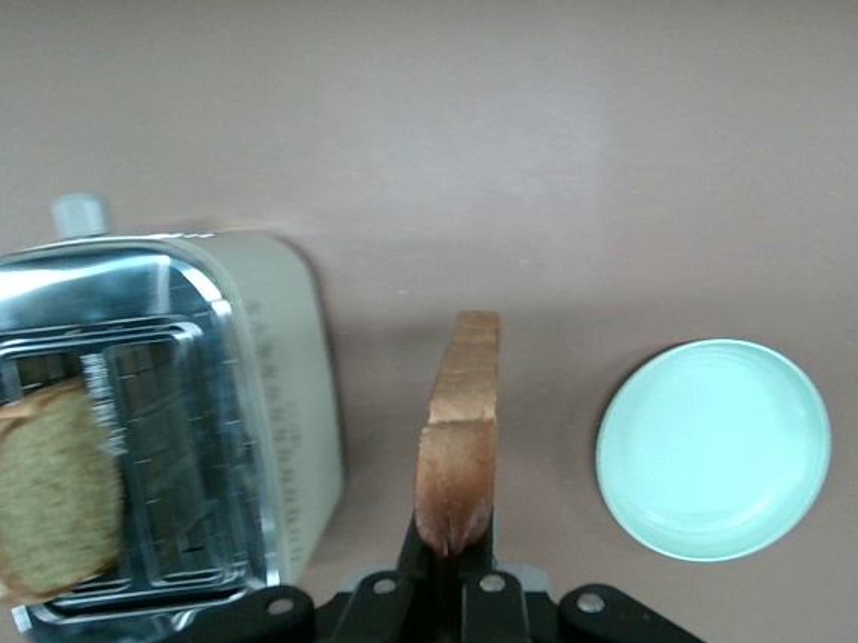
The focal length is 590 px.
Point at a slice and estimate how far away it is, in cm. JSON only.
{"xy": [62, 492], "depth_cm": 31.5}
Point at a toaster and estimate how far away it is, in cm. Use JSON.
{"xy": [192, 336], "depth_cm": 31.0}
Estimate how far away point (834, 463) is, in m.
0.522
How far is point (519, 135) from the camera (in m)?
0.477
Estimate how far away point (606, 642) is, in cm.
9.8
